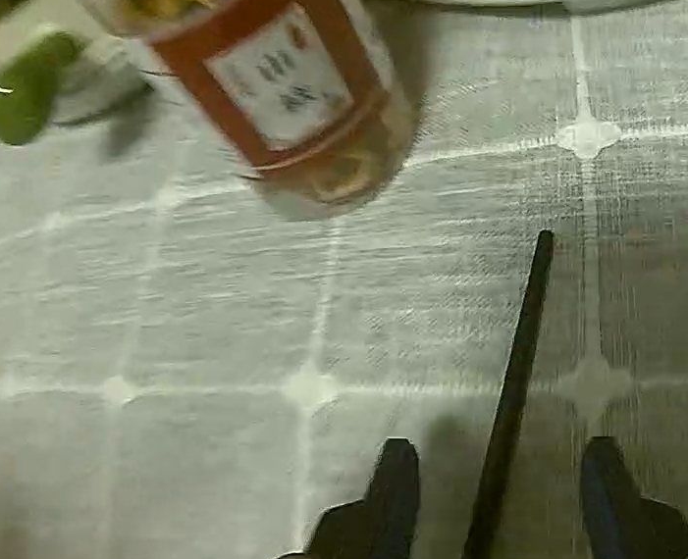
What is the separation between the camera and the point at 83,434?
0.608 feet

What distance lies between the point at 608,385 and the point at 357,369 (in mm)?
62

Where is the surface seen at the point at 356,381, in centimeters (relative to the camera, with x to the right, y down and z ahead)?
(0.3, 2.6, 15.2)

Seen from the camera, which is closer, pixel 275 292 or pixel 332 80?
pixel 332 80

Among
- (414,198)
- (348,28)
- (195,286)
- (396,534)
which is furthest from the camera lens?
(195,286)

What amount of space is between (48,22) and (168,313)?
4.91 inches

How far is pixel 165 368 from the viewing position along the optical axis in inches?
7.13

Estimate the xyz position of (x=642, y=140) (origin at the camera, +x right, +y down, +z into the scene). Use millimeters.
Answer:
(78, -39, 145)

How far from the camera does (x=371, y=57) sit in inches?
5.90

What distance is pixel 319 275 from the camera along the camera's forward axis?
6.73 inches

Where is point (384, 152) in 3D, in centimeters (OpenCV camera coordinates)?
(1.1, -3.6, 16.9)

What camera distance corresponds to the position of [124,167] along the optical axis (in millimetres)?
236

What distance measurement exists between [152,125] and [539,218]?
168 mm

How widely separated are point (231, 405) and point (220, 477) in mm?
20

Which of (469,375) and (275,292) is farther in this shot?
(275,292)

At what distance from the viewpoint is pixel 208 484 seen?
0.157 metres

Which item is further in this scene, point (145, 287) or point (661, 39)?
point (145, 287)

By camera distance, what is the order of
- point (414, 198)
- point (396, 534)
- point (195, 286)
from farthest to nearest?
point (195, 286), point (414, 198), point (396, 534)

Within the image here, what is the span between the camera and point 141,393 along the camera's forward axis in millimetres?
181

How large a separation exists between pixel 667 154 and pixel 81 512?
0.674ft

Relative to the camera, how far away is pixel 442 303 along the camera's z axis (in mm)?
150

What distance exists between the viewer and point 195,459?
163mm

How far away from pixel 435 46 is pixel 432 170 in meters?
0.051
